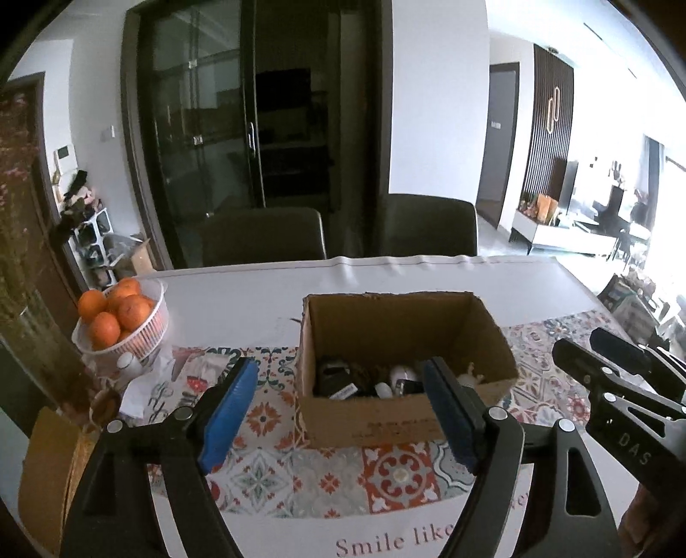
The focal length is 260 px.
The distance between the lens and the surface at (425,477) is 10.6 inches.
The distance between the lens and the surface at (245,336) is 18.8 inches.
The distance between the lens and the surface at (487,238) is 99.8 inches.
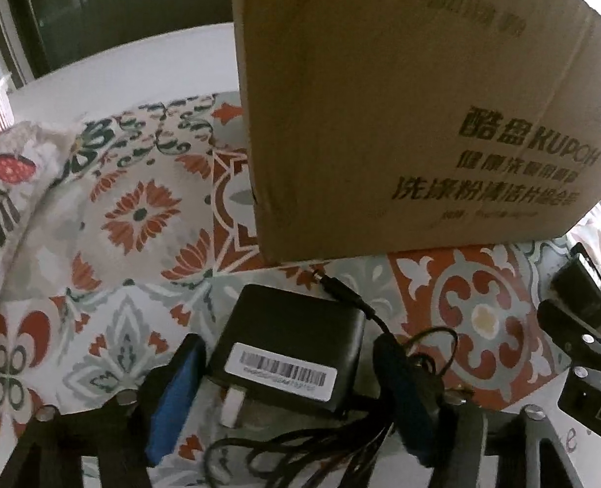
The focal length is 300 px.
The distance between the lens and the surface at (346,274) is 5.9 inches.
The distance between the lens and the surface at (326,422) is 4.3 inches.
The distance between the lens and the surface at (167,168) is 7.4 inches.
